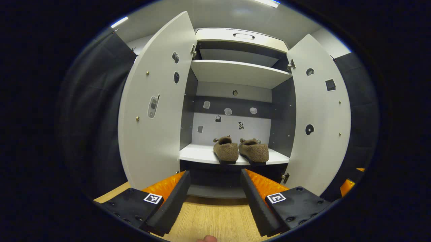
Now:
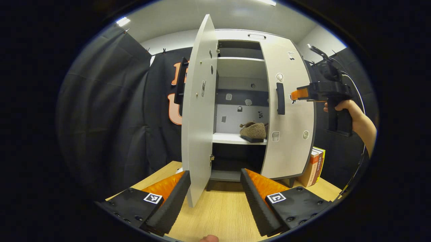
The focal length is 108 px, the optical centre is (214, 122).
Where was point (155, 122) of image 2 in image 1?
hidden
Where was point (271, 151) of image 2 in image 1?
hidden
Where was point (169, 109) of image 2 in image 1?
hidden
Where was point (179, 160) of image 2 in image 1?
hidden
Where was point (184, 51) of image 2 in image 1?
hidden
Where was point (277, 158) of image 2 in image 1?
hidden
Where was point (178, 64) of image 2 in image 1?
hidden
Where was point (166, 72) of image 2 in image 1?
hidden
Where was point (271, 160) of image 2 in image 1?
hidden
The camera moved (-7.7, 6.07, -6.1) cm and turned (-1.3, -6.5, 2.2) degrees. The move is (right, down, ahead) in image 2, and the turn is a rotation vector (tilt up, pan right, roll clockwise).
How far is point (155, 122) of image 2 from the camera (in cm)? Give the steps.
In image 1: hidden, so can't triangulate
Depth ≈ 94.1 cm
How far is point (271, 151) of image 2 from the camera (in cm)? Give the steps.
In image 1: hidden, so can't triangulate
Depth ≈ 37.1 cm
